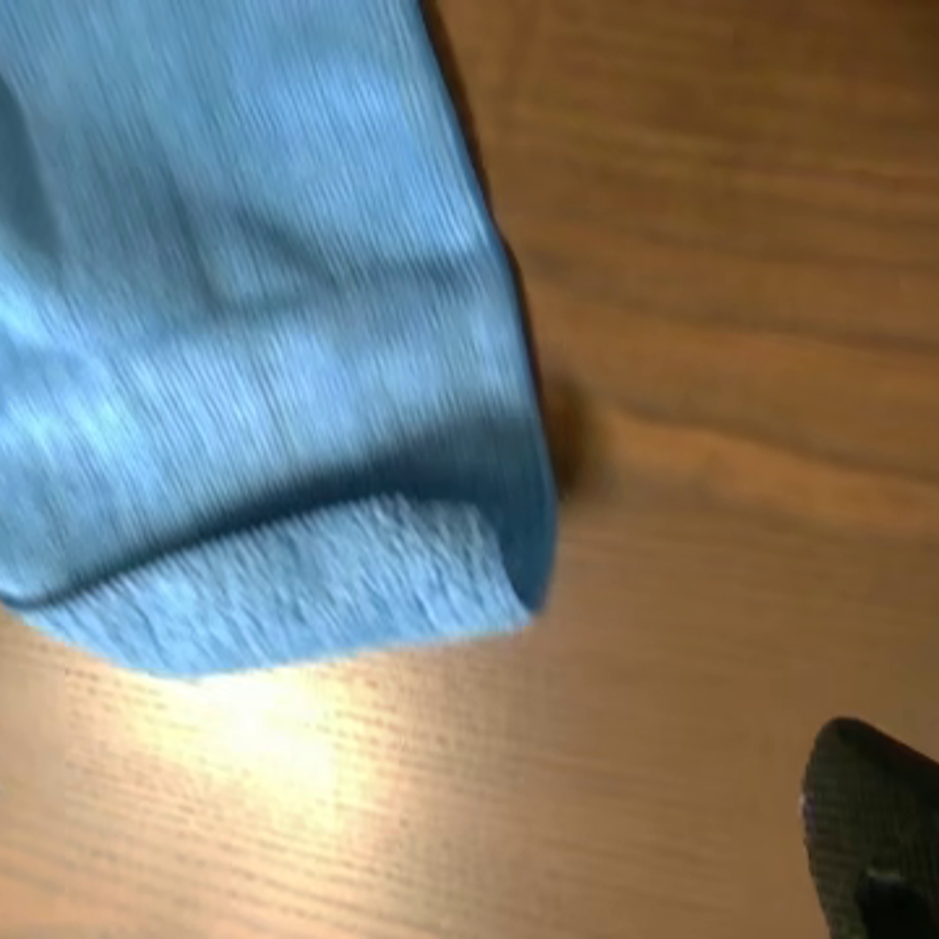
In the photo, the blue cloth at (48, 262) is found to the left of the gripper.
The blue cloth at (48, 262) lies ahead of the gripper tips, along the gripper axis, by one hundred fifty-three millimetres.
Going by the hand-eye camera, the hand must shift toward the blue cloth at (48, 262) up.
